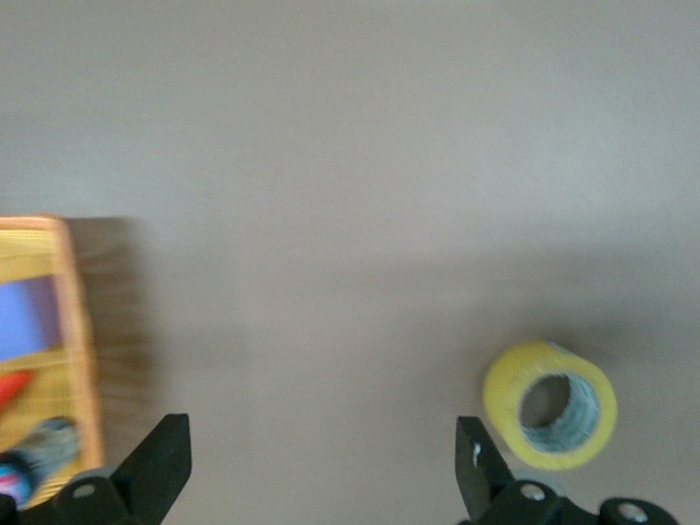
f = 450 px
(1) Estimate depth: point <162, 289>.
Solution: 16.9 inches
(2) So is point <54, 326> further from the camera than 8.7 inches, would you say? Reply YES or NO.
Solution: YES
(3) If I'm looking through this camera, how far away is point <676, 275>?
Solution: 17.5 inches
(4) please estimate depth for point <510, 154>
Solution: 16.9 inches
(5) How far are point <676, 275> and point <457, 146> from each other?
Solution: 10.0 inches
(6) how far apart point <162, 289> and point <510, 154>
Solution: 13.9 inches
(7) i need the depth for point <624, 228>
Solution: 17.3 inches
